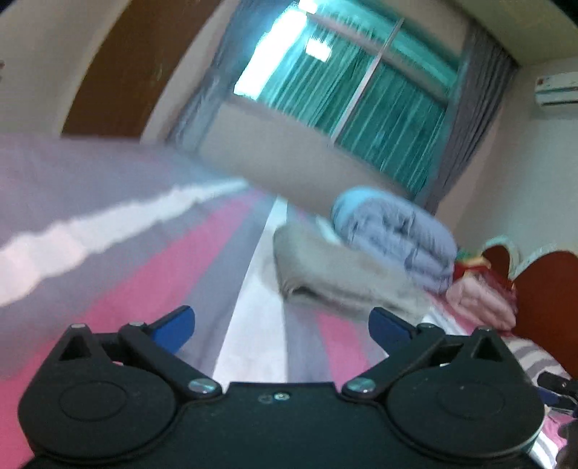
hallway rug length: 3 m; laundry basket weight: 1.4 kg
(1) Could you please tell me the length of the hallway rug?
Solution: The hallway rug is 3 m long.
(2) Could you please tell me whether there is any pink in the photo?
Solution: Yes, there is pink in the photo.
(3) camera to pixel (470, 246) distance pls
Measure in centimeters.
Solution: 161.3cm
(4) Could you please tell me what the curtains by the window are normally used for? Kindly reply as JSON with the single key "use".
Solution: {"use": "covering a window to block light and give privacy"}
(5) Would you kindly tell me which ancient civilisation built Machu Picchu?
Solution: Machu Picchu was built by the Inca civilisation.
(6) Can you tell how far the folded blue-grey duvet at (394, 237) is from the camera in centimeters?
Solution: 93.9cm
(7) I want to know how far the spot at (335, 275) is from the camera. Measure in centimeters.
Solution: 36.2cm
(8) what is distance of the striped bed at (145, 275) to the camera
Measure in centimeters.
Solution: 20.3cm
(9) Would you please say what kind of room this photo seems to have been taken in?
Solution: A bedroom
